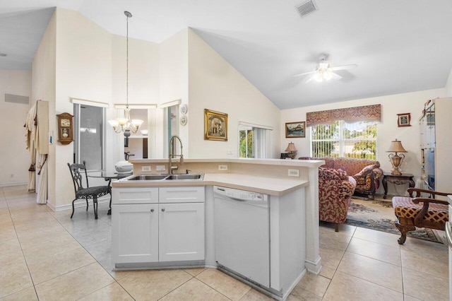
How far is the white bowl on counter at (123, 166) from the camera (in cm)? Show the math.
Endpoints: (114, 167), (133, 167)
True span ≈ 33.8 cm
Span in the image = 133 - 114 = 19 px
Focal length ≈ 200 px
Depth = focal length * true span / span in the image = 200 * 33.8 / 19 = 355.8 cm
